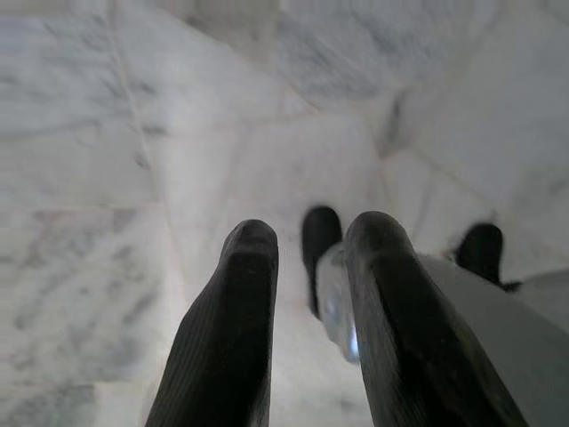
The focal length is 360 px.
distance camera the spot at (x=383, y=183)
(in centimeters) Approximately 61.2 cm.
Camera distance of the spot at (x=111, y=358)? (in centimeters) The camera is 63.9 cm from the spot at (x=111, y=358).
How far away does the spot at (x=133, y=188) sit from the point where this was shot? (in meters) Maybe 0.610 m.
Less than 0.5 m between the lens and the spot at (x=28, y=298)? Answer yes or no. no
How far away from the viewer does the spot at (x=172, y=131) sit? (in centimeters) About 59.7 cm from the camera.
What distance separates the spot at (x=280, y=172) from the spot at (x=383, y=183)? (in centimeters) Close to 17.5 cm.
